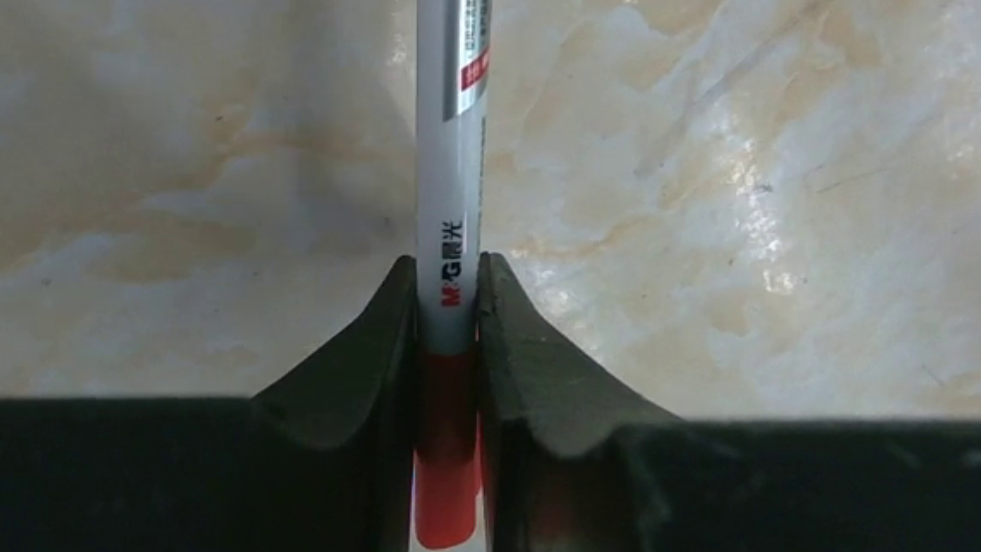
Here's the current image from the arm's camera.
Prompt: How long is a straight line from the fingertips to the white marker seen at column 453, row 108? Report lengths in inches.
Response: approx. 2.3 in

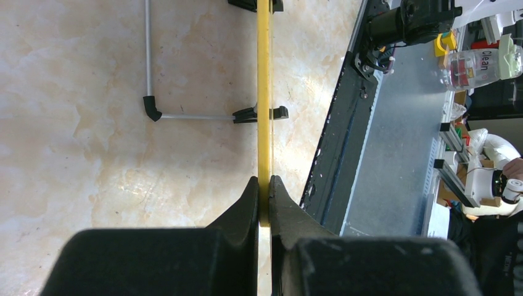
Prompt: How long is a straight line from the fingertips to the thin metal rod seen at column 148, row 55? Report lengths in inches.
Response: approx. 7.8 in

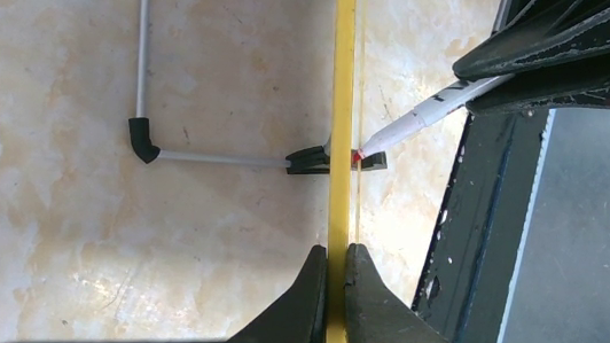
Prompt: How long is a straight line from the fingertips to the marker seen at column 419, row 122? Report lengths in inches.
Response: approx. 3.0 in

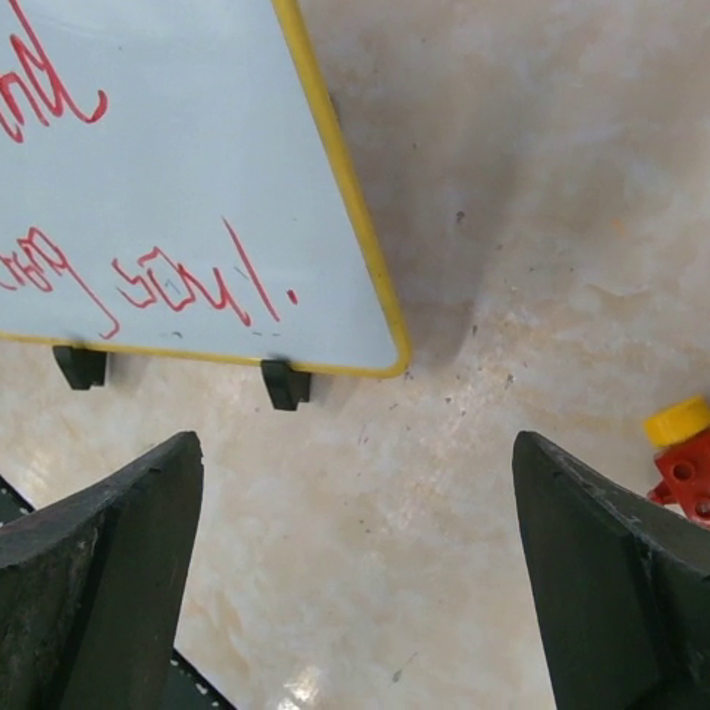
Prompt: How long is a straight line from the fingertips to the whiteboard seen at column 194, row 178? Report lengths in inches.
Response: approx. 5.7 in

